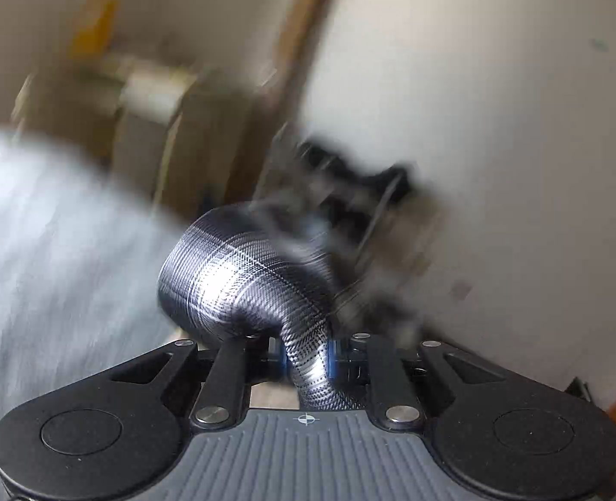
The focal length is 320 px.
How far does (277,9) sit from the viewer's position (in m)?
1.073

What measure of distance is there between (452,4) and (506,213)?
87.6 cm

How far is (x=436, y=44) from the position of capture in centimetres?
97.2

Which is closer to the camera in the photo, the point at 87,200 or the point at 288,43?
the point at 87,200

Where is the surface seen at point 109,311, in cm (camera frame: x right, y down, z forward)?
(-20.0, 6.3, 27.2)

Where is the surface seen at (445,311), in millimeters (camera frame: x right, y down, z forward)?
(619, 275, 1327)

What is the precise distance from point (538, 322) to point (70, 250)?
1686 millimetres

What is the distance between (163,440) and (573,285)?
1.643 meters

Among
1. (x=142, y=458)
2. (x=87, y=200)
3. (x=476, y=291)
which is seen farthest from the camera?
(x=476, y=291)

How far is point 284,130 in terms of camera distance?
1190 mm

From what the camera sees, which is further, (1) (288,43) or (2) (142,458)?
(1) (288,43)

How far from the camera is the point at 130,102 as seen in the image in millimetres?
936

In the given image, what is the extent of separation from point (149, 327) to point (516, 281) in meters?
1.403

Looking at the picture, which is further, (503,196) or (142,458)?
(503,196)

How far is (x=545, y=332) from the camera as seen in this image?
120.2 cm

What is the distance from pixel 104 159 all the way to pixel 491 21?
67.28 inches

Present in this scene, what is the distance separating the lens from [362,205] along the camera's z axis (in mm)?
1096

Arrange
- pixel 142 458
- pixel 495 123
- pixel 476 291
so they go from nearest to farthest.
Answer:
pixel 142 458
pixel 495 123
pixel 476 291

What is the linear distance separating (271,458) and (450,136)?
1270mm

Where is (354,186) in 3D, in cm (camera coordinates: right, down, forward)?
(16.4, -22.2, 109.3)

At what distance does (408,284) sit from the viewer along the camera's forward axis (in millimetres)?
1341

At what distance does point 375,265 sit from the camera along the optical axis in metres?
1.361

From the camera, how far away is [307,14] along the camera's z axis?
104.2 cm
